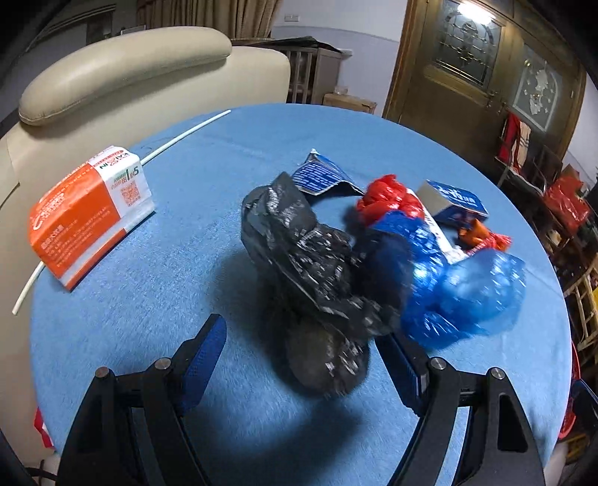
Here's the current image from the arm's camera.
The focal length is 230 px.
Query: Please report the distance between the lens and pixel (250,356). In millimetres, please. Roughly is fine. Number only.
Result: 134
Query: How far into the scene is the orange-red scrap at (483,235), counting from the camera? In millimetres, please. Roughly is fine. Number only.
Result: 196
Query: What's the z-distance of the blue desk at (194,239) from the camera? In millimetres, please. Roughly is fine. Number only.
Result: 191
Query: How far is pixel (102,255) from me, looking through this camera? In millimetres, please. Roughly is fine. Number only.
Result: 160
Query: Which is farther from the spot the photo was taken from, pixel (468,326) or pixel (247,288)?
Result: pixel (247,288)
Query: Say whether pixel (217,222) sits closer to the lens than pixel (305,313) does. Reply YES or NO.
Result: NO.
